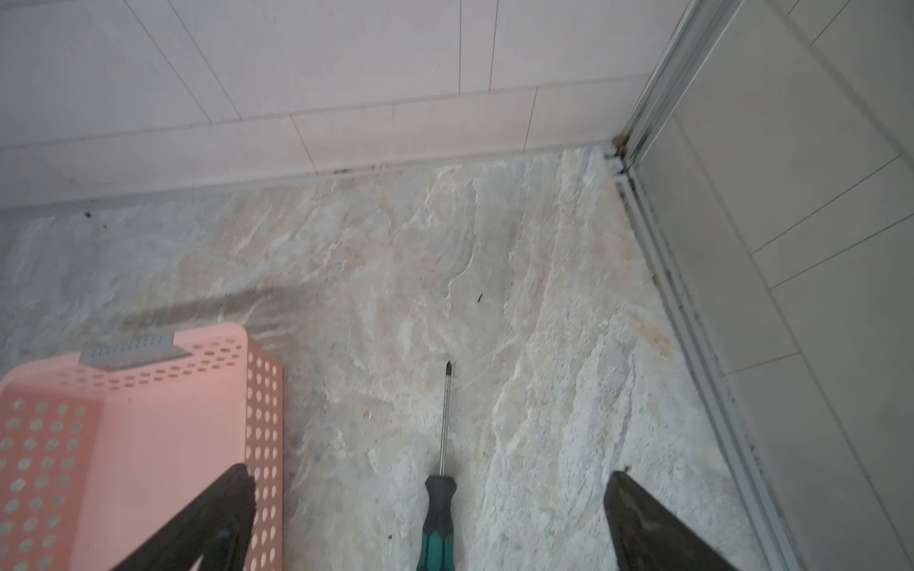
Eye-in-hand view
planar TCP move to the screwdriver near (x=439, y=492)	Left by 3 millimetres / down by 187 millimetres
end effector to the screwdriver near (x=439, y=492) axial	121 millimetres
